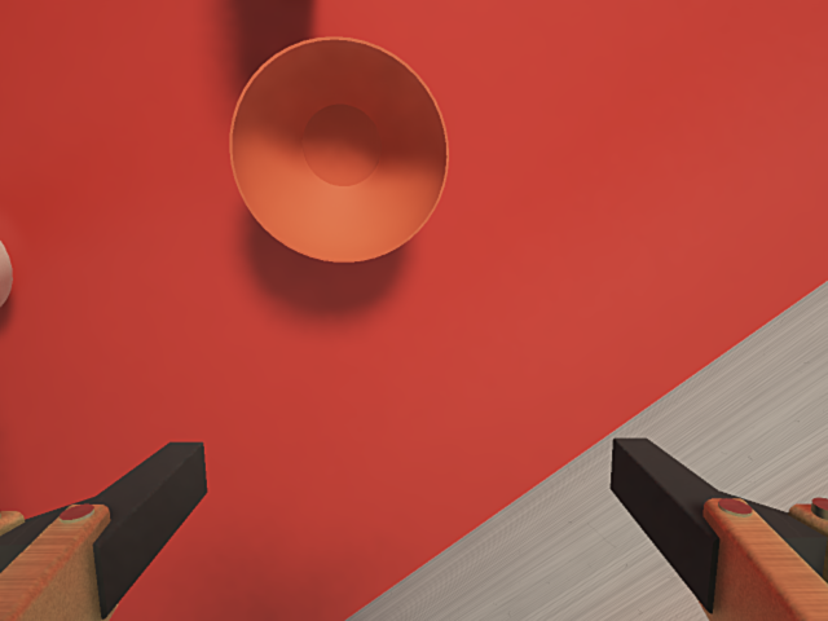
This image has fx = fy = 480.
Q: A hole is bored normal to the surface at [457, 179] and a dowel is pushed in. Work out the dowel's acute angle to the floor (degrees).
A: around 90 deg
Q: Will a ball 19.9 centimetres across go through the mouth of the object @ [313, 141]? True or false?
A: false
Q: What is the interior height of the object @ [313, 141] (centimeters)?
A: around 5.3 centimetres
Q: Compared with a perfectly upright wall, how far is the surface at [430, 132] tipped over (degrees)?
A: around 23 deg
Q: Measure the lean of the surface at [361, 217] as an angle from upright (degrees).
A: around 36 deg
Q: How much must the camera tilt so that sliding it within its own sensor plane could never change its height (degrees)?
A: around 27 deg
